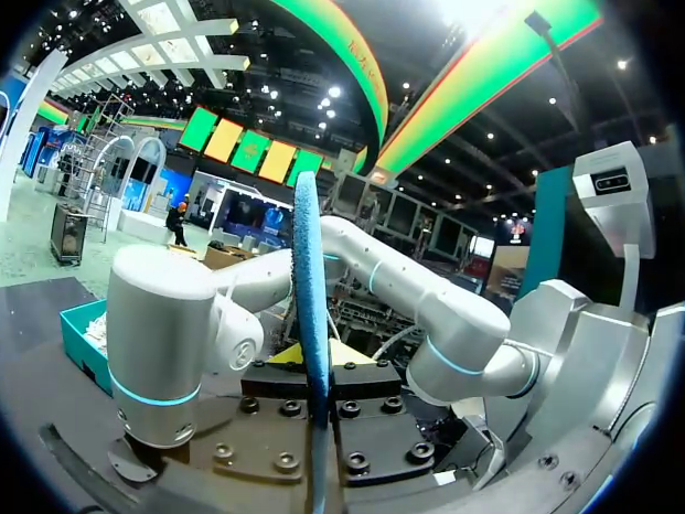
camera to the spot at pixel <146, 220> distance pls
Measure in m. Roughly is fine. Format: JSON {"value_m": 3.84}
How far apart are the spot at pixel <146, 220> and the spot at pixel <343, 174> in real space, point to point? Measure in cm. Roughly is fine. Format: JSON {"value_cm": 470}
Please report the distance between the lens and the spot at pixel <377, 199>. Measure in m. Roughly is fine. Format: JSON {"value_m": 2.32}
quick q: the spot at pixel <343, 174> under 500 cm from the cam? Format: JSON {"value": true}
